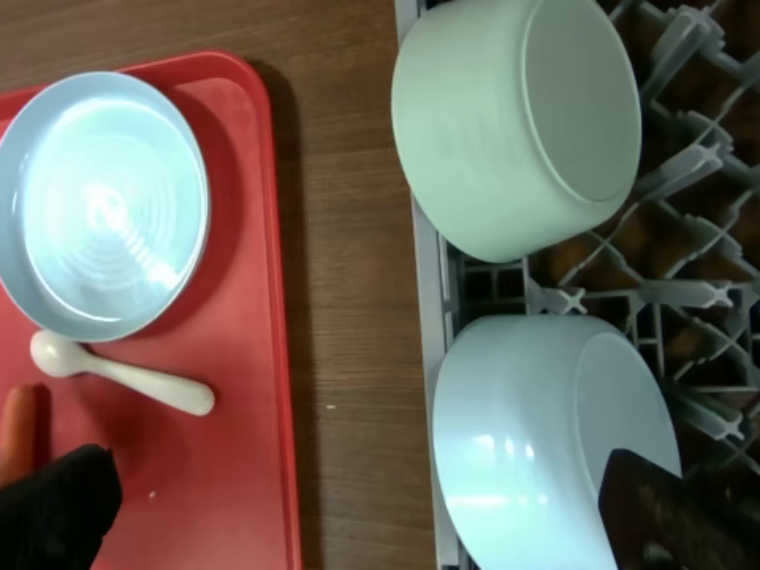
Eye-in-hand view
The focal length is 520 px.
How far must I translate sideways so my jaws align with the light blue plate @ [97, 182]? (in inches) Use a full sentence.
Taken left-right from the claw, the light blue plate @ [97, 182] is located 7.4 inches left.
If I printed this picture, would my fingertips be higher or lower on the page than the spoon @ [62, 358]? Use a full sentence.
In the picture, the fingertips appear lower than the spoon @ [62, 358].
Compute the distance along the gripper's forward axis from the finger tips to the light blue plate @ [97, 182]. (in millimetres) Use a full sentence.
The fingertips would come level with the light blue plate @ [97, 182] after a forward move of 291 millimetres.
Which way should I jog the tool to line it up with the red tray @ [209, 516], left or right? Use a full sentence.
Relative to my fingers, the red tray @ [209, 516] is on my left.
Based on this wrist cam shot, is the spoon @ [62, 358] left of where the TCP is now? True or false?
true
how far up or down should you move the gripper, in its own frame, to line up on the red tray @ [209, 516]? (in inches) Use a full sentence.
The up/down move of the end effector in its own frame that lines it up with the red tray @ [209, 516] is 8.6 inches down.
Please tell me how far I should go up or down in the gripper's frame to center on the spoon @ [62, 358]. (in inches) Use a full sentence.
The up/down move of the end effector in its own frame that lines it up with the spoon @ [62, 358] is 5.1 inches down.
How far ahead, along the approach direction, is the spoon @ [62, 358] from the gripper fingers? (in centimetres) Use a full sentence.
Counting only the direction the gripper points, the spoon @ [62, 358] is ahead of the jaw tips by 23.9 centimetres.
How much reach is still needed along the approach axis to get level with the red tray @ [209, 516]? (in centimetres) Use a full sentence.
Ignoring sideways offset, the red tray @ [209, 516] is ahead of the fingertips along the gripper's axis by 17.8 centimetres.
